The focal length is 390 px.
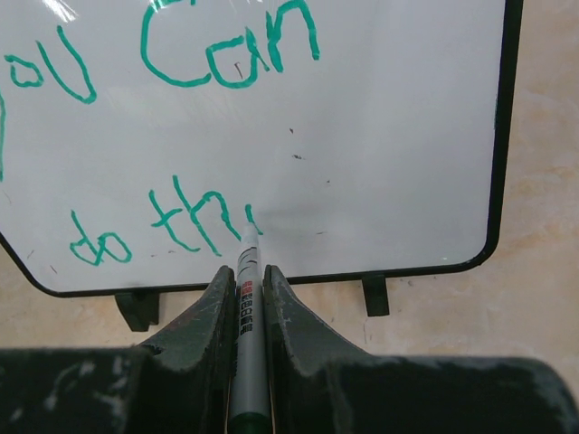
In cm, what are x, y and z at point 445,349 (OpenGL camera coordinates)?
(9.3, -8.0, -24.0)

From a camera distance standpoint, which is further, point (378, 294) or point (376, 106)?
point (378, 294)

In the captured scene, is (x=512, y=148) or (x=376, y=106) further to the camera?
(x=512, y=148)

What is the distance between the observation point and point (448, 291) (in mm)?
250

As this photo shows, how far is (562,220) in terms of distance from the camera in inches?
9.97

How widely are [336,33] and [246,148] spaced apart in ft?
0.21

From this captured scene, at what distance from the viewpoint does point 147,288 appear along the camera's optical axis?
254 mm

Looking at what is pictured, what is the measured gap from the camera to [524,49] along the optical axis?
29.6cm

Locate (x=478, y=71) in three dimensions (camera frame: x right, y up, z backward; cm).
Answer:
(7.6, 5.9, -16.2)

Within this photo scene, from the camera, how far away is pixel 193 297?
275 millimetres

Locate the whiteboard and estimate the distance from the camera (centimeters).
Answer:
(386, 154), 18.6 centimeters

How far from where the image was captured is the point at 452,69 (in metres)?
0.16

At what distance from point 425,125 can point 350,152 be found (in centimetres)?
3.4

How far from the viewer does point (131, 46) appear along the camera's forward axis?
0.544ft

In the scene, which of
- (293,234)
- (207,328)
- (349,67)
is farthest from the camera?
(293,234)

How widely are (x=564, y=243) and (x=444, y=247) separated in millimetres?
93

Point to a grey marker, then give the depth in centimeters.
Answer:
(245, 298), 11.0 centimeters

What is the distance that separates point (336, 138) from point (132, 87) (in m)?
0.10

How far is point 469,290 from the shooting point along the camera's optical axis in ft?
0.82
